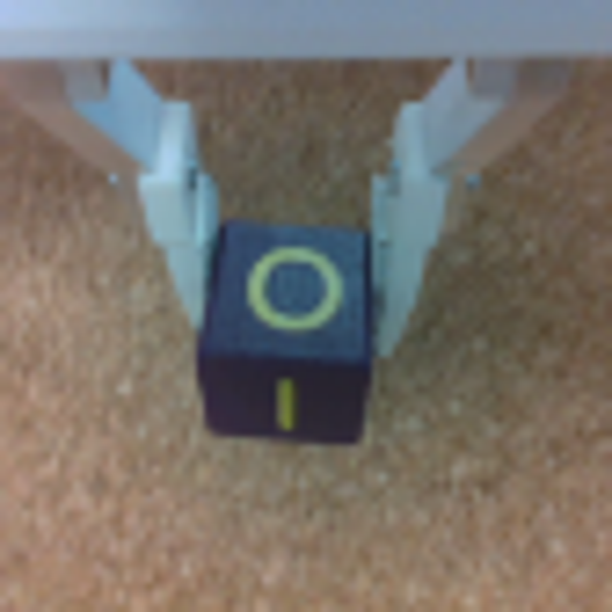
Q1. From the camera, how far is the spot at pixel column 353, row 462?
A1. ~0.221 m.

Q2. Locate the brown cork table with one point.
A2. column 112, row 477

